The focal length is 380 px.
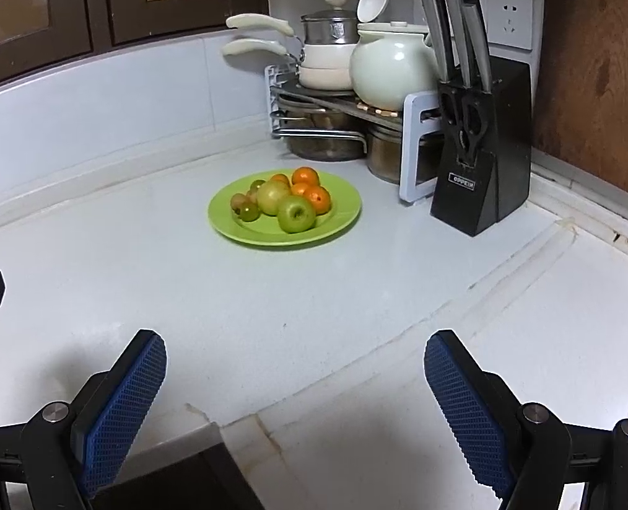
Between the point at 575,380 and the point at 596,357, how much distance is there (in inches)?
1.89

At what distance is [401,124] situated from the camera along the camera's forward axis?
50.4cm

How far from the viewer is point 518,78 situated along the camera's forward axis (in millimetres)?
397

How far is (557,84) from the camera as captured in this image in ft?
1.42

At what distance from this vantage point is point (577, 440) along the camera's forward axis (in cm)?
6.8

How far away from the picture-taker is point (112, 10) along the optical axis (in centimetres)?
56.3

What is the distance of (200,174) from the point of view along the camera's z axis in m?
0.69

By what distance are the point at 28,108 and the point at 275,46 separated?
19.41 inches

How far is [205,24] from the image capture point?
2.262 ft

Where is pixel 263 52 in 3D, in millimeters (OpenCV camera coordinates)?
(-106, -433, 732)

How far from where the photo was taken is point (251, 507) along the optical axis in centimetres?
24.6

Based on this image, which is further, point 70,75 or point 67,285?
point 70,75

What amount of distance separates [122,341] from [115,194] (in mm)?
388

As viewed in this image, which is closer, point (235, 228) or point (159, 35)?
point (235, 228)

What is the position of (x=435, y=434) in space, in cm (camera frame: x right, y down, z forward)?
(9.9, 14.7, 27.6)

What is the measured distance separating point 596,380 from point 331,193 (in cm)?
45.3

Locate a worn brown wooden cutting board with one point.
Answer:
(619,59)

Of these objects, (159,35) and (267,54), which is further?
(267,54)
